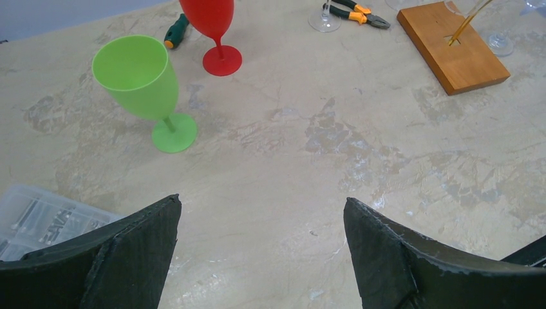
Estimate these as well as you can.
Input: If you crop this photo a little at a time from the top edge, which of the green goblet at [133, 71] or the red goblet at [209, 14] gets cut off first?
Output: The red goblet.
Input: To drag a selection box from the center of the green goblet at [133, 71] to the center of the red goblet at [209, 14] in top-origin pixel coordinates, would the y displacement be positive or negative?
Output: Negative.
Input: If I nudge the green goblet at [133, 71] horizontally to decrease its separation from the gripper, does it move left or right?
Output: Right.
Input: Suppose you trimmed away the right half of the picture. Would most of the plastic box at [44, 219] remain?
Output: Yes.
